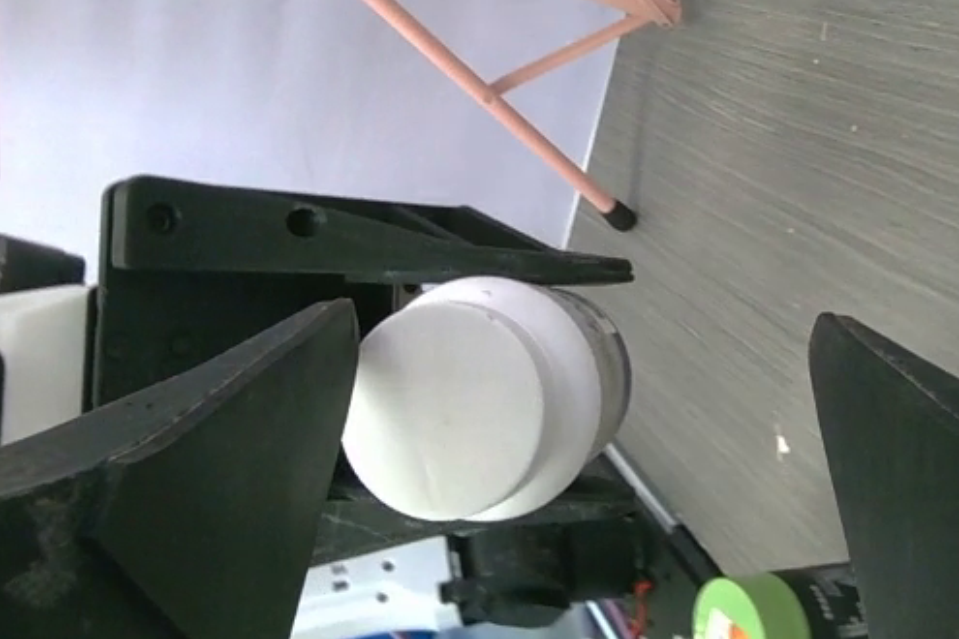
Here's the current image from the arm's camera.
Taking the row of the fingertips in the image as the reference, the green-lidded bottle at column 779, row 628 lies below it.
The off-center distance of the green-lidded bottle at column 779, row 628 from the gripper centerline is 8.0 centimetres to the right.
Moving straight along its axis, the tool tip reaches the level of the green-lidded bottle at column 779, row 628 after 1.2 centimetres.
